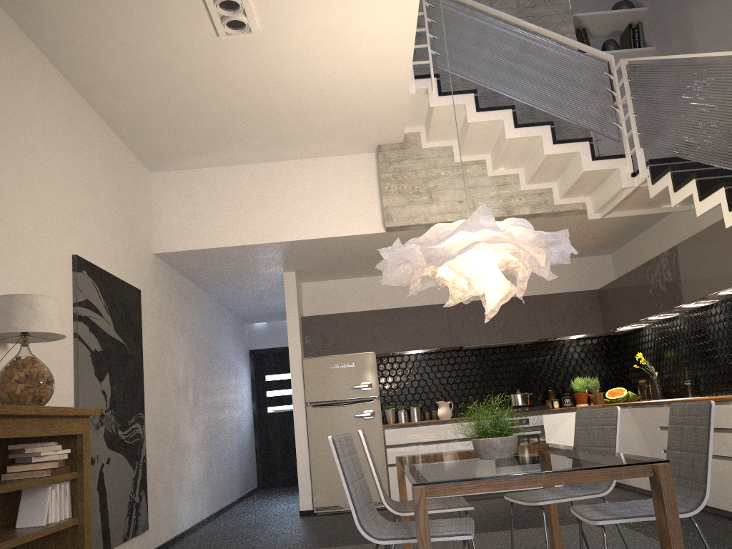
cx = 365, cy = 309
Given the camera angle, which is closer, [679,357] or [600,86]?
[600,86]

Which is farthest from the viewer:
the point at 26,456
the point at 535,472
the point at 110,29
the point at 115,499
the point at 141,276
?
the point at 141,276

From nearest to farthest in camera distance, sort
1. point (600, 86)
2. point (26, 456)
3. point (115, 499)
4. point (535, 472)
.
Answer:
point (535, 472)
point (26, 456)
point (115, 499)
point (600, 86)

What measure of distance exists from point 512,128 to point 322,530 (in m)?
3.93

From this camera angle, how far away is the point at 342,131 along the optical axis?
18.7ft

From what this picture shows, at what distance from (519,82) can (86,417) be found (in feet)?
13.5

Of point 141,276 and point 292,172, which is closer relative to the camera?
point 141,276

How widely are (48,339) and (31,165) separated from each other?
1.22m

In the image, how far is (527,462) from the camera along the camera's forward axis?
2.91m

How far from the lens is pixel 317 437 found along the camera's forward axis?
6.94 m

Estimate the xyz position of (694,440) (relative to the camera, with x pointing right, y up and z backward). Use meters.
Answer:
(1.49, -0.60, -2.87)

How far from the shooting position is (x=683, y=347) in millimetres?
6344

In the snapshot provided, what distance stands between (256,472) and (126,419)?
18.5 ft

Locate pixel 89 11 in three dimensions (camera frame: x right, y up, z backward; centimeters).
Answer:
(-167, 180, -382)

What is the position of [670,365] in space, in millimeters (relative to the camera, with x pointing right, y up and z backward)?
(3195, -590, -6634)

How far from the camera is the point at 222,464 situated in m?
8.07

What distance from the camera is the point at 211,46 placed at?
429 centimetres

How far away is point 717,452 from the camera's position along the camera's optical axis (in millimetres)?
4784

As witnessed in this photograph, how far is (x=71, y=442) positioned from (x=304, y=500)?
12.7 feet

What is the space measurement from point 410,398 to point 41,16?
541 centimetres

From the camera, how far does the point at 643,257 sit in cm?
707

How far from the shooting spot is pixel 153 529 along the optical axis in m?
5.41

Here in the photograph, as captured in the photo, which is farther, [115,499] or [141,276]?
[141,276]
